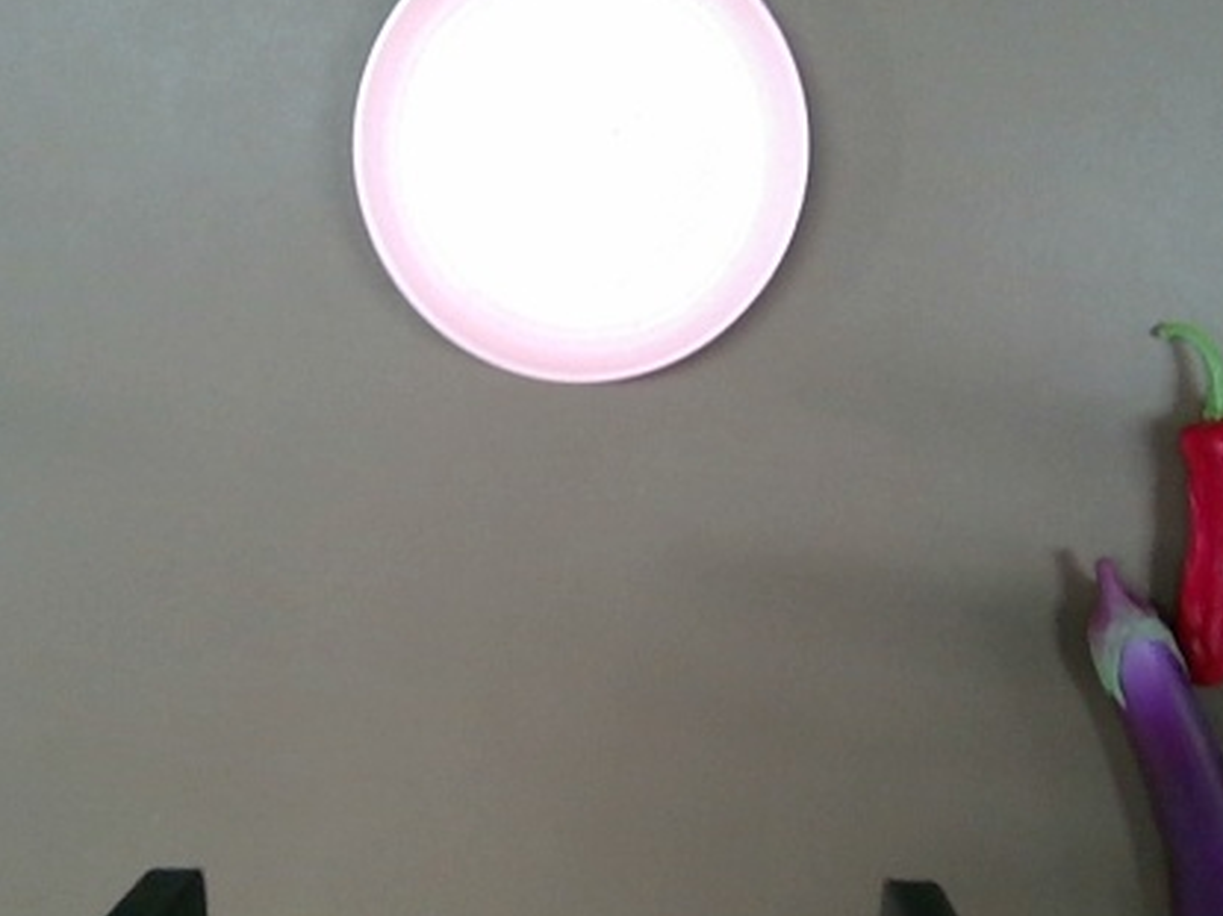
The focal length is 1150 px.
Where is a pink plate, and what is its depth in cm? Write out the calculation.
Location: (584, 125)
Opposite edges: (355, 145), (806, 145)
Apparent size = 806 - 355 = 451 px
True size ~ 19.6 cm
Depth = focal length * true size / apparent size = 1150 * 19.6 / 451 = 50.0 cm
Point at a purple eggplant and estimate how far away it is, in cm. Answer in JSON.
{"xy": [1133, 649], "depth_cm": 53.9}
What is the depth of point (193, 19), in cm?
50.9
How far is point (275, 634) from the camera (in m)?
0.583
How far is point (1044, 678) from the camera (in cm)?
58.0
